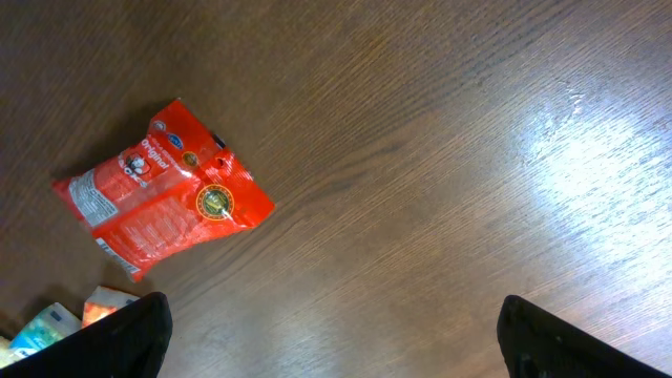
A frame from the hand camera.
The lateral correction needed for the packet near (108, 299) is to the left.
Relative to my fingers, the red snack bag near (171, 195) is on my left.
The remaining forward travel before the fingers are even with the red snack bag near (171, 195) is 157 millimetres.
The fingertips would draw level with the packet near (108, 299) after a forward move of 185 millimetres.
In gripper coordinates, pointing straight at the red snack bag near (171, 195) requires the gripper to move down.
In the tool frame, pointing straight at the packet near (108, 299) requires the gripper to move down.
